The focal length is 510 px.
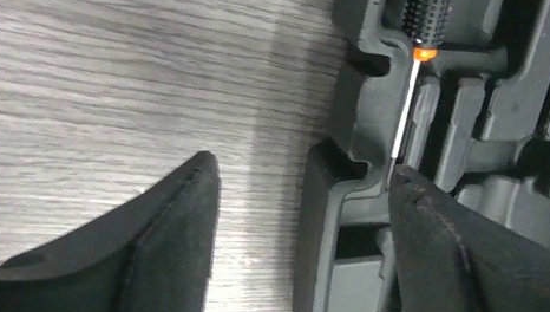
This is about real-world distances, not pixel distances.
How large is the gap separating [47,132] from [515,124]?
0.504ft

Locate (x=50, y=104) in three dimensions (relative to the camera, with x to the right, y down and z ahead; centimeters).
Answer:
(-6.4, -1.5, 15.0)

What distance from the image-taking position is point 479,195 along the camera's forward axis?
0.630 feet

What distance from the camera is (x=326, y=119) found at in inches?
7.10

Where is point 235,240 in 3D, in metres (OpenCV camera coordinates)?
(-0.014, 0.031, 0.193)

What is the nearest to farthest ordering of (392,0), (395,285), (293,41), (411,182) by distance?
(411,182) → (392,0) → (293,41) → (395,285)

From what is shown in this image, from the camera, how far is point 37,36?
14.1 centimetres

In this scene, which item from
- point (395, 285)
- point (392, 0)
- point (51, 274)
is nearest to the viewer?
point (51, 274)

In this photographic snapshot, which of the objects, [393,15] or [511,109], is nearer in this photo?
[393,15]

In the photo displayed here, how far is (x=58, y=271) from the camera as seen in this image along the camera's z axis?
68 mm

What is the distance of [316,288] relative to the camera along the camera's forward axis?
0.17 m

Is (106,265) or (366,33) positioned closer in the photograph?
(106,265)

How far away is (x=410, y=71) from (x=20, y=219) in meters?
0.13

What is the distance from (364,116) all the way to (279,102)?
0.03 metres

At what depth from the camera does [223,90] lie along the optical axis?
0.16 meters

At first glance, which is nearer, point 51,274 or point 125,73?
point 51,274

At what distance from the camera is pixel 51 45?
14.3 cm

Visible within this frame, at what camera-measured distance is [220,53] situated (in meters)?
0.16

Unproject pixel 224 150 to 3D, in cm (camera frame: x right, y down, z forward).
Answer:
(-1.7, -0.2, 17.4)

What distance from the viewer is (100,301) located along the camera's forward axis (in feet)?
0.23

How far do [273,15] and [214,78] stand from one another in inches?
1.07

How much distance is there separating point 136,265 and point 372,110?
8.9cm

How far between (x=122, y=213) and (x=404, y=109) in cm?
8.8
